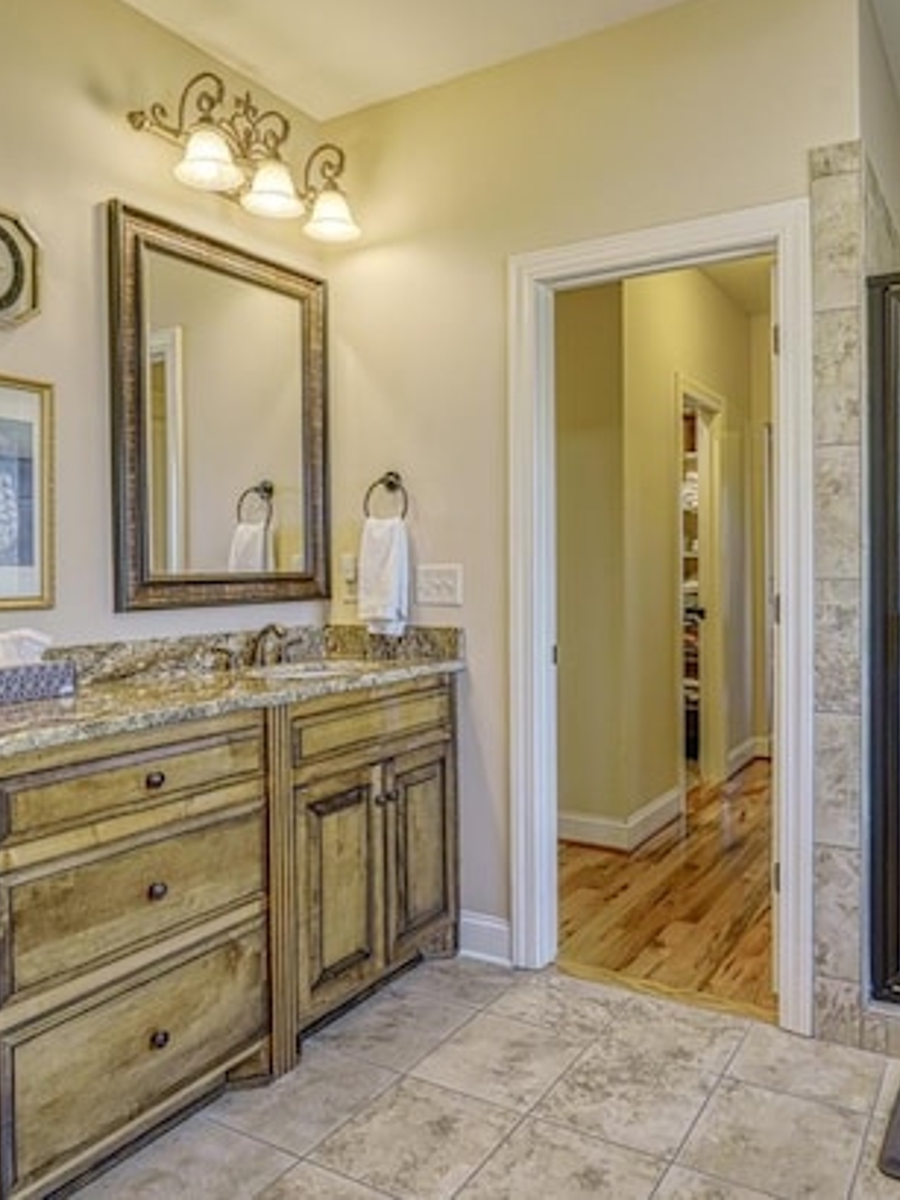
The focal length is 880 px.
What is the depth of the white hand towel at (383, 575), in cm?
278.7
